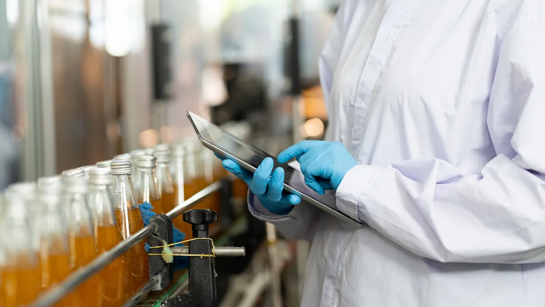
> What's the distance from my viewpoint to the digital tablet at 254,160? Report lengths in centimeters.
99.0 centimeters.
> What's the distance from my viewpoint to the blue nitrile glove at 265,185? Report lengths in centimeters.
96.8 centimeters.
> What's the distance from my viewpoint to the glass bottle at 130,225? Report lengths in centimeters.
86.5 centimeters.
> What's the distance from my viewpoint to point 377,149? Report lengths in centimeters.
103.5 centimeters.
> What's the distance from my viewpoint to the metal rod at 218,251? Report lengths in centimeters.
88.8 centimeters.
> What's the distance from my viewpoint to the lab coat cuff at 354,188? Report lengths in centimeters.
95.5 centimeters.
